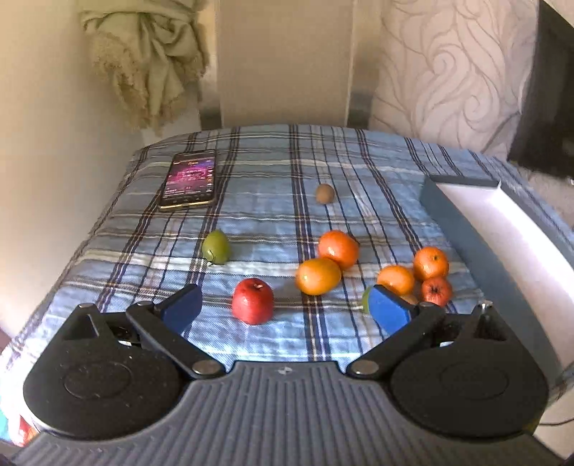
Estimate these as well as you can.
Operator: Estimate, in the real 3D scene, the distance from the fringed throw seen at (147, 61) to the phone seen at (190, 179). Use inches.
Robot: 9.6 in.
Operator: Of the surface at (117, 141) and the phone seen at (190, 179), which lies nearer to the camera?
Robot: The phone seen at (190, 179).
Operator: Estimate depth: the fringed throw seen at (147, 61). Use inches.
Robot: 14.0 in.
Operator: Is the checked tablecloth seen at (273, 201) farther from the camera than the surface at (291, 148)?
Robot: No.
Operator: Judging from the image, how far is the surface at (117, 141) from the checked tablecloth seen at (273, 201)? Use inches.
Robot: 16.0 in.
